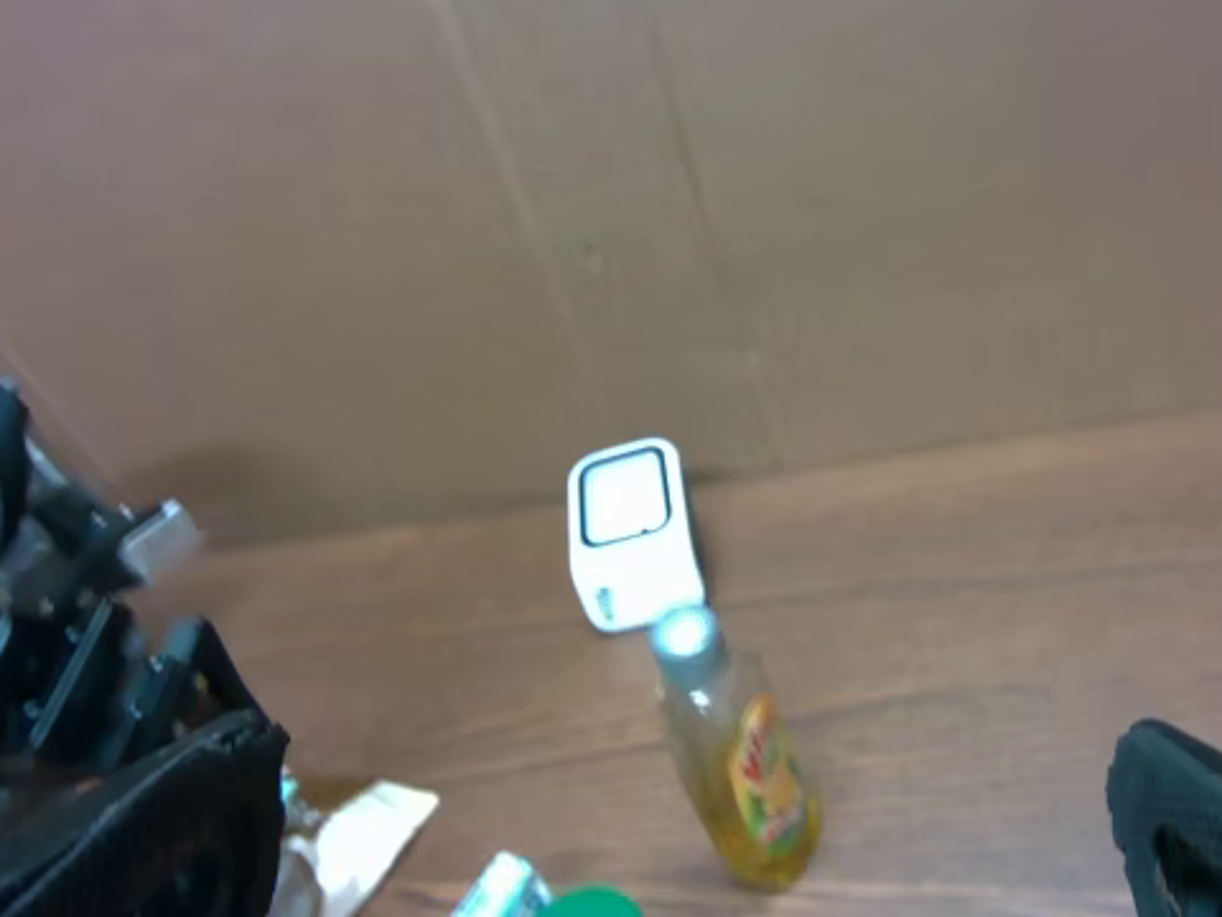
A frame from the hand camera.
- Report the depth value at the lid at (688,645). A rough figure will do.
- 35cm
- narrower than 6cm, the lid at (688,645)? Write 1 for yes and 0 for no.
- 1
